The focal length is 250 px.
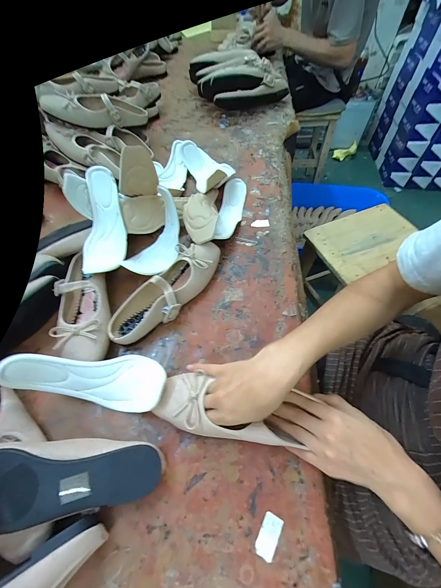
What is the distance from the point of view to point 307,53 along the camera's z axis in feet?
3.51

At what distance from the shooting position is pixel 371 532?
0.33 meters

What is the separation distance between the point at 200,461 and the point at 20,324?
1.235 feet

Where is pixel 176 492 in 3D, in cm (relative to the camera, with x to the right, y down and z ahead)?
(-5.6, 25.2, 31.2)

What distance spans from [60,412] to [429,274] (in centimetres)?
51.7

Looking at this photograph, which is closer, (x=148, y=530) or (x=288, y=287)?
(x=148, y=530)

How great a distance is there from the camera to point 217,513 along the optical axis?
30.2 centimetres

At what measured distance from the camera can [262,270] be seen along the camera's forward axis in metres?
0.49

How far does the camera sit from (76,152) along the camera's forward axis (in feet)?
1.99

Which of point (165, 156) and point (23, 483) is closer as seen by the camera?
point (23, 483)

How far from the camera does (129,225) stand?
508 millimetres

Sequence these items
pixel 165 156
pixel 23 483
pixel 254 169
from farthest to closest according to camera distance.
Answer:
pixel 165 156, pixel 254 169, pixel 23 483

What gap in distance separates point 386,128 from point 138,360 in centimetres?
213.1

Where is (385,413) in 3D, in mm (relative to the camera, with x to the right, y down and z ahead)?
(231, 167, 344)

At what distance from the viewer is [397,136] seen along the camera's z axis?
1450mm

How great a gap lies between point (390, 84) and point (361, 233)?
1357 mm

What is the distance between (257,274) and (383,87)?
178.8cm

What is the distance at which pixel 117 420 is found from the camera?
1.193 feet

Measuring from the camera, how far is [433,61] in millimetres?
1153

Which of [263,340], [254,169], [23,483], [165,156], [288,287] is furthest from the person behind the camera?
[165,156]

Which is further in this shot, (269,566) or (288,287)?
(288,287)

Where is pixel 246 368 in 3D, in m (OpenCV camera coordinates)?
(0.032, 0.088, 0.293)

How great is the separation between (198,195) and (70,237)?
0.28m
